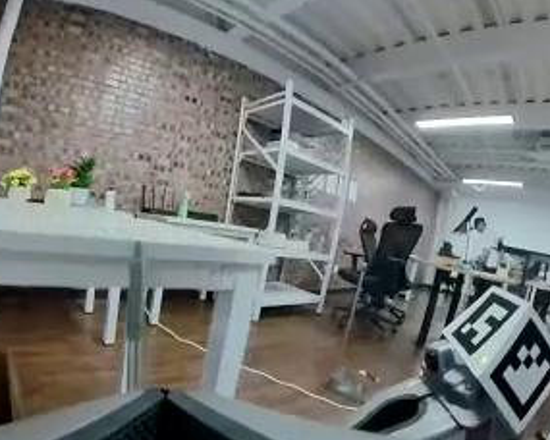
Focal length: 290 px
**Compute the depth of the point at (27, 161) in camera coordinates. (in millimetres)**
1574 mm.

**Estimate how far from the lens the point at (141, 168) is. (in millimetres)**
2250 mm.

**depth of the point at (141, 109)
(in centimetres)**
221.1 cm.

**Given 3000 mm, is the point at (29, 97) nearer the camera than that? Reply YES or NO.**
YES.

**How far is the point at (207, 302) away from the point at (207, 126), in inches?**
64.2 in.

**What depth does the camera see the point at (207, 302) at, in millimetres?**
2087 mm.

